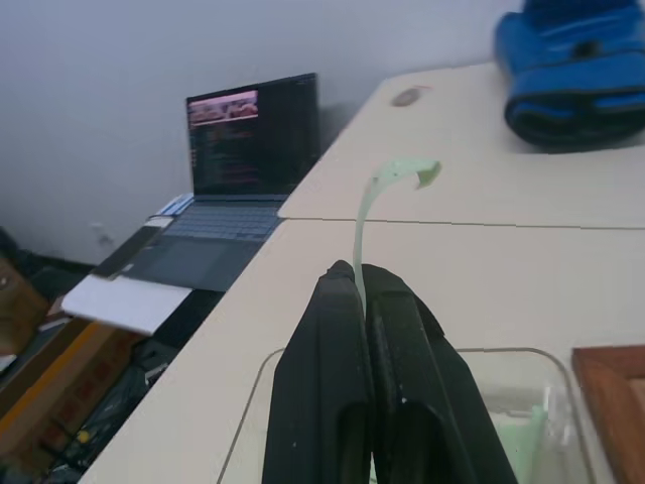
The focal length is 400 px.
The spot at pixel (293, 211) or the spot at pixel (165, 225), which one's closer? The spot at pixel (293, 211).
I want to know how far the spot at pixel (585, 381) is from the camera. 20.0 cm.
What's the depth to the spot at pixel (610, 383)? 19.4 cm.
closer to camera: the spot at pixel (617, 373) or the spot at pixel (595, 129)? The spot at pixel (617, 373).
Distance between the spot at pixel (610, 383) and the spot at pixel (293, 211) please 34.8 cm.
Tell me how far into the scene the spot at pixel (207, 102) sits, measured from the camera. 85.8 cm.
